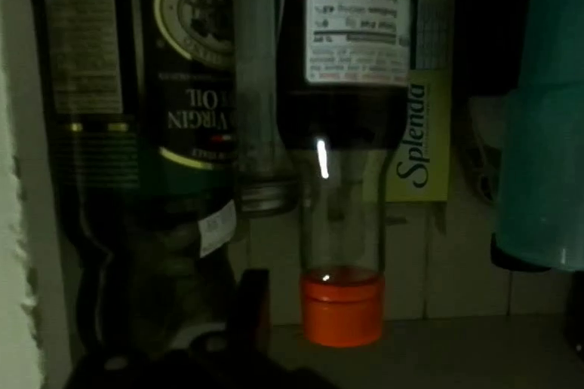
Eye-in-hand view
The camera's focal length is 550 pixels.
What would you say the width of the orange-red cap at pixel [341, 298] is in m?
Around 0.030 m
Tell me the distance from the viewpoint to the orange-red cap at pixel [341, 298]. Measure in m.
Around 0.197 m
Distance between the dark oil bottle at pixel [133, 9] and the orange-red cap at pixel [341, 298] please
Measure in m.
Around 0.119 m
